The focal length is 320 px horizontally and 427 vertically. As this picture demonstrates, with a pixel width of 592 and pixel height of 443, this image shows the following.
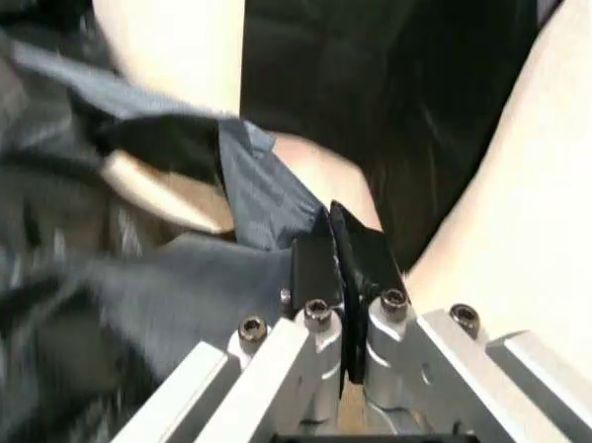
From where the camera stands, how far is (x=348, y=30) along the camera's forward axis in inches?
13.46

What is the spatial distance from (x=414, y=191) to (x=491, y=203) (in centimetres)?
9.7

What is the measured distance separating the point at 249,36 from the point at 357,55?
4.90 inches

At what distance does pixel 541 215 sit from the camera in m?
0.321

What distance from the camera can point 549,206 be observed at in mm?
314

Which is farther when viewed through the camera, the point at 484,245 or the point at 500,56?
the point at 484,245

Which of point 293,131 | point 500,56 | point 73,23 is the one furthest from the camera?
point 73,23

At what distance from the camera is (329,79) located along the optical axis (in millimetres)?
382

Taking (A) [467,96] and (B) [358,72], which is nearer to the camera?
(A) [467,96]

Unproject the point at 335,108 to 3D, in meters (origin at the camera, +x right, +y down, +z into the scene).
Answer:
(0.048, -0.106, 0.400)

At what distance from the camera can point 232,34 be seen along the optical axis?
1.554 feet

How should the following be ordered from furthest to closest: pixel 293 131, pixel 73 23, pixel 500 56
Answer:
pixel 73 23
pixel 293 131
pixel 500 56

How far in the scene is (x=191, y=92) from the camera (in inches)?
23.13

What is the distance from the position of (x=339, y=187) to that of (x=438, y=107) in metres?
0.196

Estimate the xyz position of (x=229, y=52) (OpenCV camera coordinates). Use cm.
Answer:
(-10.2, -19.4, 49.1)

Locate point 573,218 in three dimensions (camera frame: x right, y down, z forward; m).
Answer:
(0.268, -0.002, 0.306)

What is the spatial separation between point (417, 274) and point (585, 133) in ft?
0.715

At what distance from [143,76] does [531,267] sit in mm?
703

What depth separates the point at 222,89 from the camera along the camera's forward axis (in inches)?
20.96

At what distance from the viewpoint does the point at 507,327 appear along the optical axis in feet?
1.273

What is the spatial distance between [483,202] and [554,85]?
4.20 inches

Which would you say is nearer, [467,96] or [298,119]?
[467,96]

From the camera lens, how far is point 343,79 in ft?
1.228
